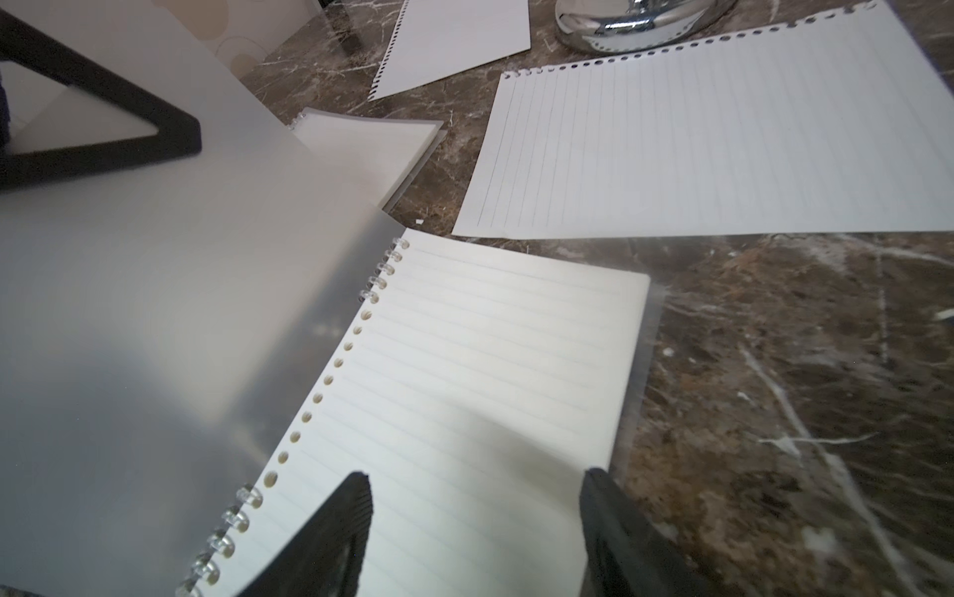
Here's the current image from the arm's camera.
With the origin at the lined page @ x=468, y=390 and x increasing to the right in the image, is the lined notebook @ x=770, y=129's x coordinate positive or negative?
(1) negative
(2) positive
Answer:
2
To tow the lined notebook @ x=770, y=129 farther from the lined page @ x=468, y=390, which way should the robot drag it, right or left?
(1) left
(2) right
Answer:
2
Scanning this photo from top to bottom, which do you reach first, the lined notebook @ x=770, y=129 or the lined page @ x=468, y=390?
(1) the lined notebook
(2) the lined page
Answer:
1
